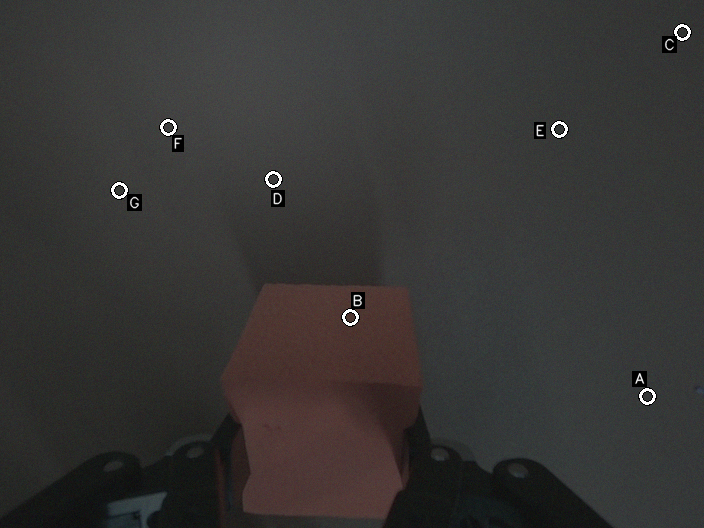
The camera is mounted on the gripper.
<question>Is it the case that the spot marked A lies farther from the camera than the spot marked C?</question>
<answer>yes</answer>
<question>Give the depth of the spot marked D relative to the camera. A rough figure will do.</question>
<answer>8in</answer>
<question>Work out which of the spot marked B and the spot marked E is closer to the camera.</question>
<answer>the spot marked B</answer>
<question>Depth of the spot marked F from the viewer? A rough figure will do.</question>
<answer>8in</answer>
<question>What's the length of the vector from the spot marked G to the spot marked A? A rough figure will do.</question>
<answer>12in</answer>
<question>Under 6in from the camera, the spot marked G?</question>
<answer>no</answer>
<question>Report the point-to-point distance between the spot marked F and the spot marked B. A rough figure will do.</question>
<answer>5in</answer>
